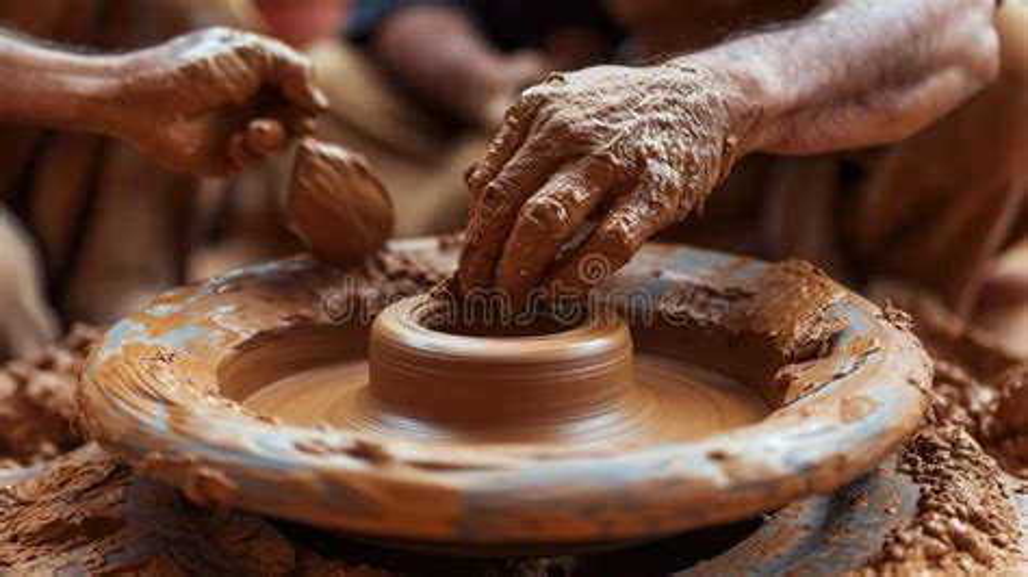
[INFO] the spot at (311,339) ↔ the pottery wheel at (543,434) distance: 23.7 cm
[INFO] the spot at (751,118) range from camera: 108.7 cm
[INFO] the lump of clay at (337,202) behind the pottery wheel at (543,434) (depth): 19.3 cm
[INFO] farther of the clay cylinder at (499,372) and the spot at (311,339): the spot at (311,339)
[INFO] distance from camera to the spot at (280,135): 121.1 cm
